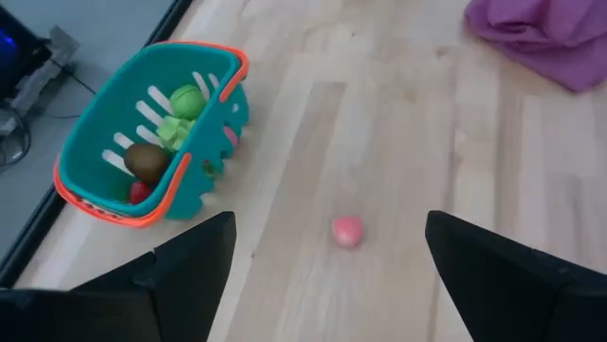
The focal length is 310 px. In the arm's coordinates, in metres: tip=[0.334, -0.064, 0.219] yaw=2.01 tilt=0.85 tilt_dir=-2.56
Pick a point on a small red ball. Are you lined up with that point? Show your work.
Small red ball: pixel (348, 233)
Going straight down, the gripper lands at: (354, 297)
Error right in the image ≈ -0.001 m
Error up in the image ≈ 0.059 m
Image right, in the arm's axes = (cos(yaw), sin(yaw)) = (cos(2.01), sin(2.01)) = (-0.425, 0.905)
Image up, in the arm's axes = (-sin(yaw), cos(yaw)) = (-0.905, -0.425)
Move = error right × image right + error up × image up = -0.001 × (-0.425, 0.905) + 0.059 × (-0.905, -0.425) = (-0.053, -0.026) m
Target = tip + move = (0.334, -0.064) + (-0.053, -0.026) = (0.281, -0.090) m
Length of the move = √((-0.053)² + (-0.026)²) = 0.059 m
Lined up (within 0.02 m)? 0.059 ≥ 0.02, so no
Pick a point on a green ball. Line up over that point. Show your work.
Green ball: pixel (188, 103)
Going straight down, the gripper lands at: (354, 297)
Error right in the image ≈ -0.203 m
Error up in the image ≈ 0.246 m
Image right, in the arm's axes = (cos(yaw), sin(yaw)) = (cos(2.01), sin(2.01)) = (-0.425, 0.905)
Image up, in the arm's axes = (-sin(yaw), cos(yaw)) = (-0.905, -0.425)
Move = error right × image right + error up × image up = -0.203 × (-0.425, 0.905) + 0.246 × (-0.905, -0.425) = (-0.136, -0.288) m
Target = tip + move = (0.334, -0.064) + (-0.136, -0.288) = (0.198, -0.352) m
Length of the move = √((-0.136)² + (-0.288)²) = 0.318 m
Lined up before moving (within 0.02 m)? 0.318 ≥ 0.02, so no
